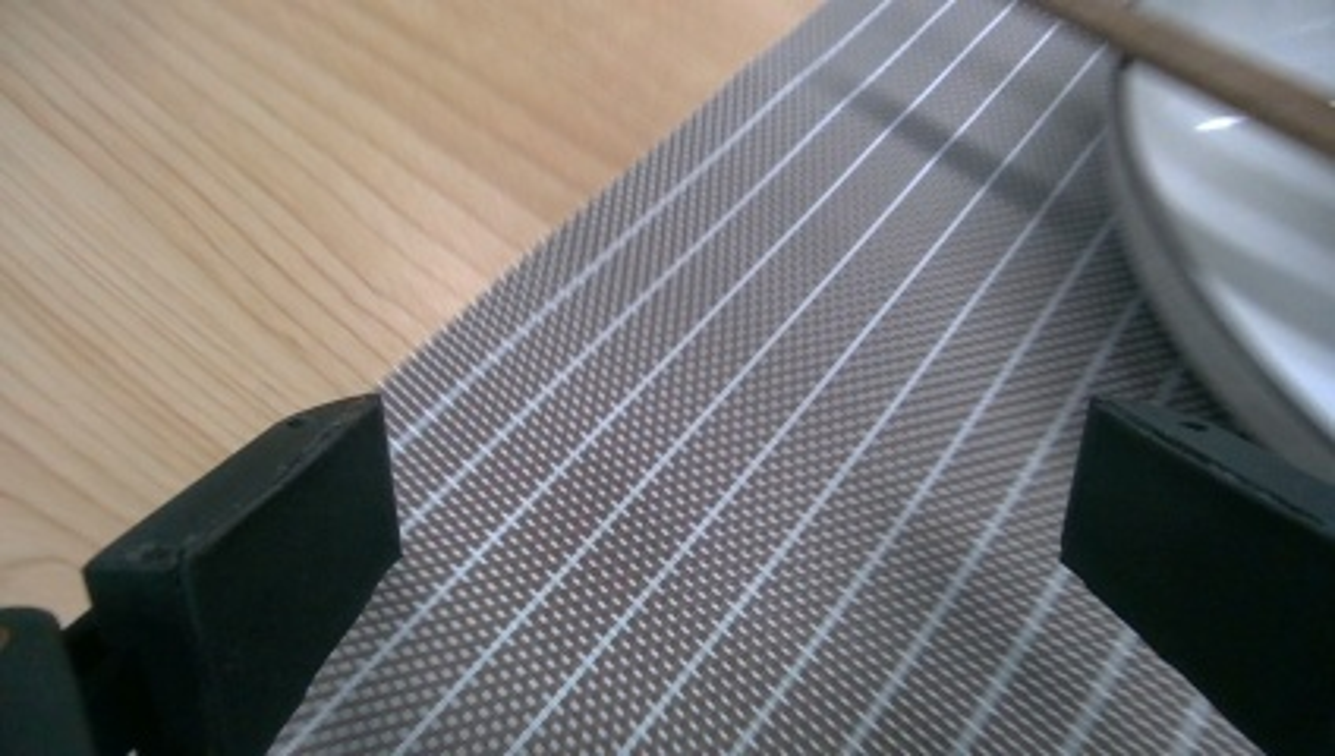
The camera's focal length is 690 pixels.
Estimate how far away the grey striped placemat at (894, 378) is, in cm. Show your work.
Real size ≈ 15.2 cm
Edges: (388, 378), (1179, 378)
Size in the image = 1179 - 388 = 791 px
Distance from the camera = focal length × real size / size in the image = 690 × 15.2 / 791 = 13.3 cm
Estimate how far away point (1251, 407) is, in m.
0.100
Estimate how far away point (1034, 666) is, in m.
0.108
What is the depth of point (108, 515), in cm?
11.8
